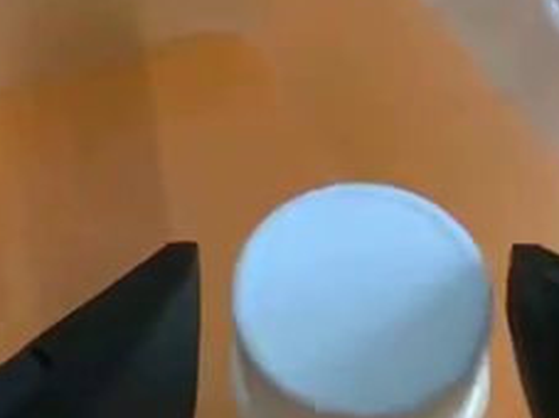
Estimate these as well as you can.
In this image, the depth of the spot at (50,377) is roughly 7.1 centimeters.
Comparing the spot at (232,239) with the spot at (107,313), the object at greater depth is the spot at (232,239).
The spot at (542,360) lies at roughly 9.5 centimeters from the camera.
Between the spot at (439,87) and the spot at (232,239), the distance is 7.7 centimeters.
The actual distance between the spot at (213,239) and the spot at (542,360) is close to 11.5 centimeters.
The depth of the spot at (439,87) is 22.7 centimeters.
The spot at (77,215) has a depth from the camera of 20.6 centimeters.
